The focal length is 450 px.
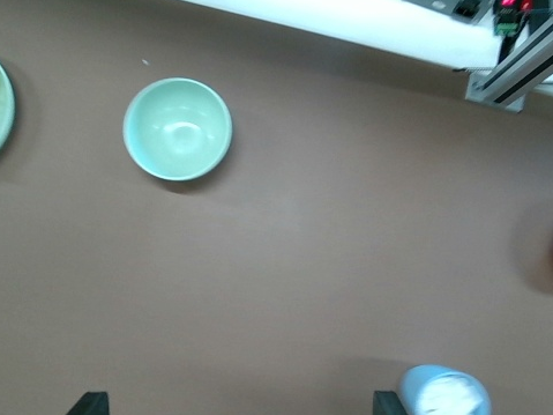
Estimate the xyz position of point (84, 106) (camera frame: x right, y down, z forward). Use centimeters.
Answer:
(-27.1, -14.1, 63.3)

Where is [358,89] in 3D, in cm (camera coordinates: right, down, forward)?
(11.6, -16.6, 64.5)

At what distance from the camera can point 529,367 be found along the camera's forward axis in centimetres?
59.4

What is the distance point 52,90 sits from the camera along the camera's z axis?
63.6 cm

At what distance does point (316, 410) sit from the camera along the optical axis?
579mm

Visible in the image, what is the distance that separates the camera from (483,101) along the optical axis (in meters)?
0.643

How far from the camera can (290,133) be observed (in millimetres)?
633

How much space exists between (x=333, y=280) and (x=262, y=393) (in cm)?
17.8

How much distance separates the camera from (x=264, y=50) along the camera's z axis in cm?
65.1

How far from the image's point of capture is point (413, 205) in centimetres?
62.3

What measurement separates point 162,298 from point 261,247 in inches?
5.93

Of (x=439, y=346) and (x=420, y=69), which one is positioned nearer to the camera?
(x=439, y=346)

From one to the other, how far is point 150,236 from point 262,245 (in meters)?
0.154

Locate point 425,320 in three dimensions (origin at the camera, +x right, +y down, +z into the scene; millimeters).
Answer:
(201, 153, 600)

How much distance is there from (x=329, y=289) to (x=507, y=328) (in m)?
0.248

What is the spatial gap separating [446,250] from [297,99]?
29.4cm

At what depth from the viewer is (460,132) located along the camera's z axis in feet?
2.098

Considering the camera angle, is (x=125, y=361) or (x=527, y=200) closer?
(x=125, y=361)

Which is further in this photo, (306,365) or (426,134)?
(426,134)

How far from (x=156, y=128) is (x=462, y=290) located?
47.1 cm

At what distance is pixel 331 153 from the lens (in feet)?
2.070
